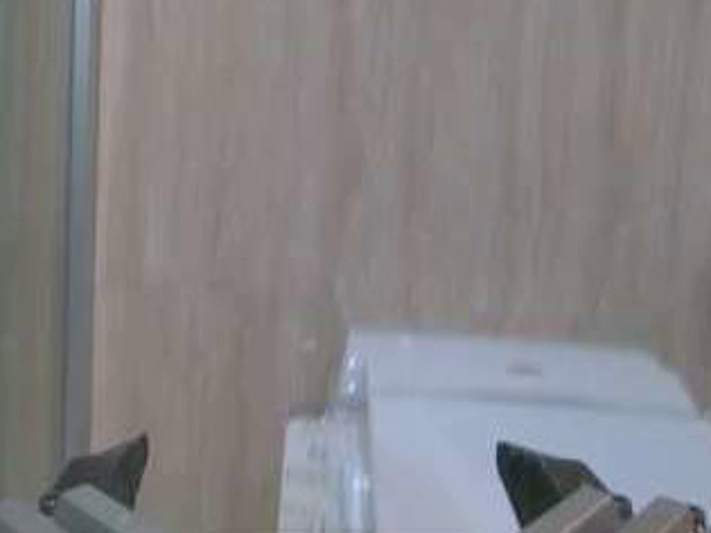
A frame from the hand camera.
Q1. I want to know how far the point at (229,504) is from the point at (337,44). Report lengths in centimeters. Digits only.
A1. 53.6

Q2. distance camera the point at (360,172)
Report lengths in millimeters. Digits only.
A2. 1072

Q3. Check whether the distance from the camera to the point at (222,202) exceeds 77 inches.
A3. No.

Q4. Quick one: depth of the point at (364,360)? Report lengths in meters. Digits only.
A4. 0.876

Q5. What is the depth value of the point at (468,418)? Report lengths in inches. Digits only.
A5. 31.0

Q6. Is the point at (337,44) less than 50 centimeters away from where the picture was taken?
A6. No.

